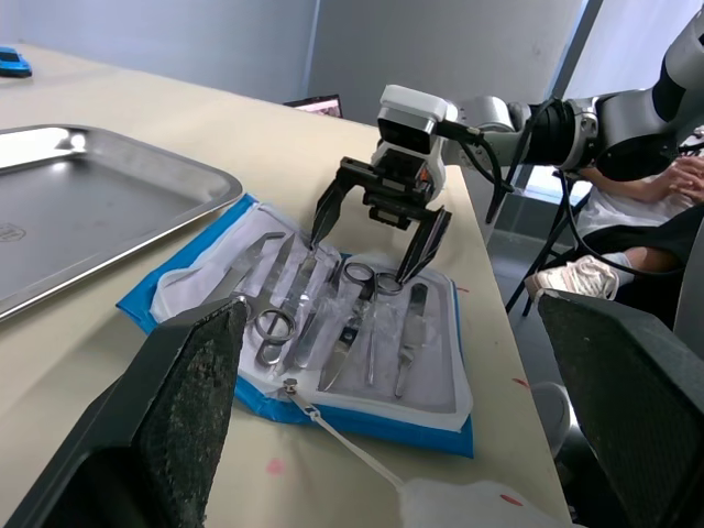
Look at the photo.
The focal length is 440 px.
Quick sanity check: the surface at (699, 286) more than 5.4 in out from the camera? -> Yep
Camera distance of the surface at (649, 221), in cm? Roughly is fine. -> The surface at (649, 221) sits about 103 cm away.
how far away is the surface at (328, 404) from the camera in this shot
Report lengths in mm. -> It's about 206 mm away.
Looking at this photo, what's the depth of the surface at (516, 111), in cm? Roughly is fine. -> Approximately 41 cm.
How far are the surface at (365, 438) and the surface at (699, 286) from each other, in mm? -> They're about 208 mm apart.
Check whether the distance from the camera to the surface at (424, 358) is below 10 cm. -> Nope
